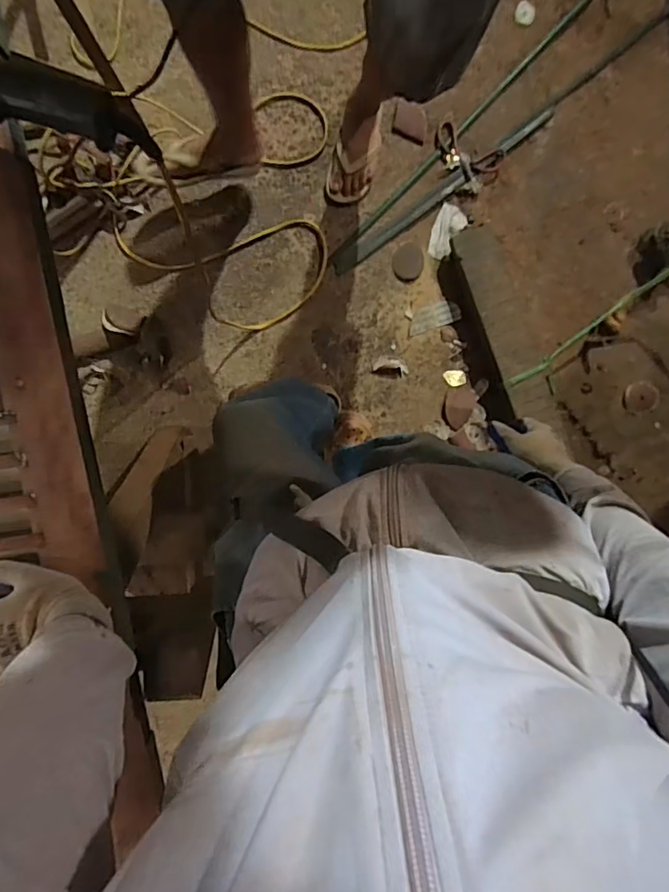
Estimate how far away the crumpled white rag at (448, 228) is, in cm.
123.1
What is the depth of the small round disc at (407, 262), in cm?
124.1
